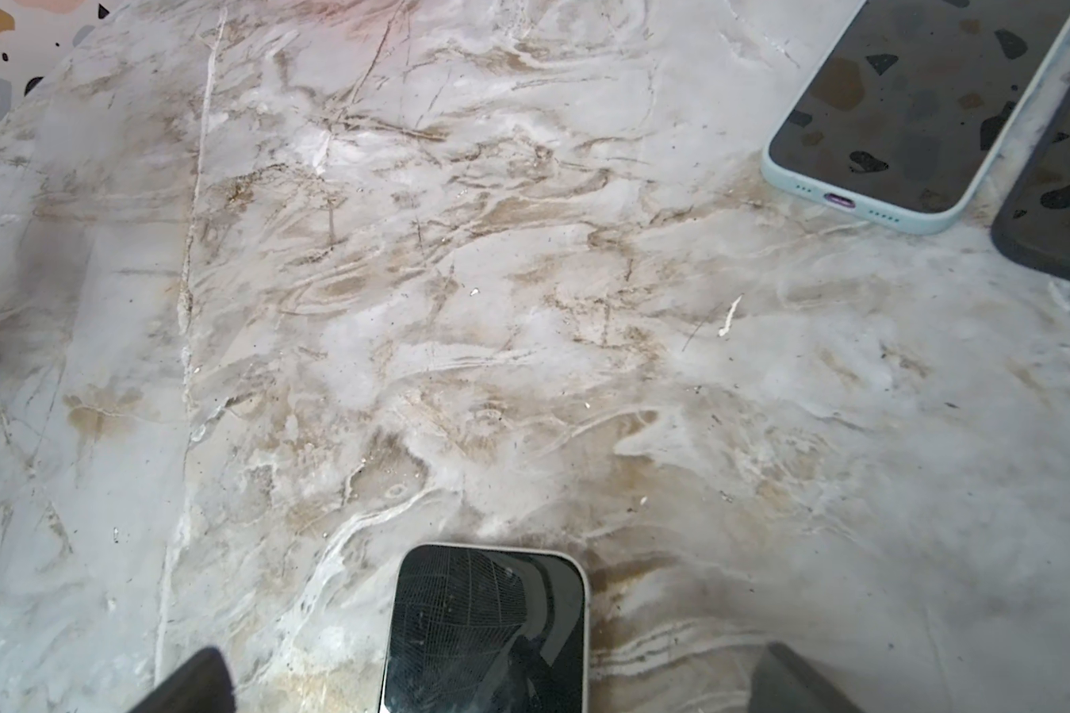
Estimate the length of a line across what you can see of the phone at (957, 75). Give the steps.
Physical size ≈ 7.5 cm
Edges: (854, 15), (1016, 110)
Apparent size = √((1016 - 854)² + (110 - 15)²) = 188 px
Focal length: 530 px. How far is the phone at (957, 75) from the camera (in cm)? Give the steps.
Depth = focal length × physical size / apparent size = 530 × 7.5 / 188 = 21.1 cm
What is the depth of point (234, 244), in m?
0.31
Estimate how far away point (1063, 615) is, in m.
0.15
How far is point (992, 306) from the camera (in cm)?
18.5
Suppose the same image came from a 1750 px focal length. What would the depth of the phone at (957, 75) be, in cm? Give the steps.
Depth = focal length × physical size / apparent size = 1750 × 7.5 / 188 = 69.8 cm
